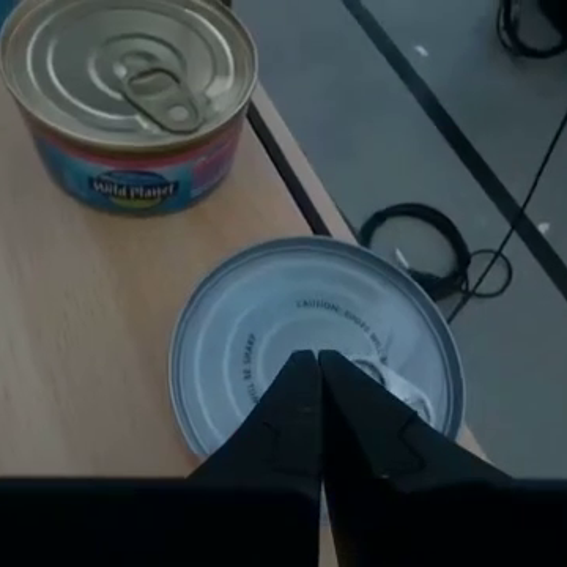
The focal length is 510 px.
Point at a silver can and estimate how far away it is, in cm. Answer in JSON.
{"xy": [303, 293], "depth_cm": 15.8}
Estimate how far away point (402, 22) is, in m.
1.655
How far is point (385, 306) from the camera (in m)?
0.160
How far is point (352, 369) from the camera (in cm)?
9.5
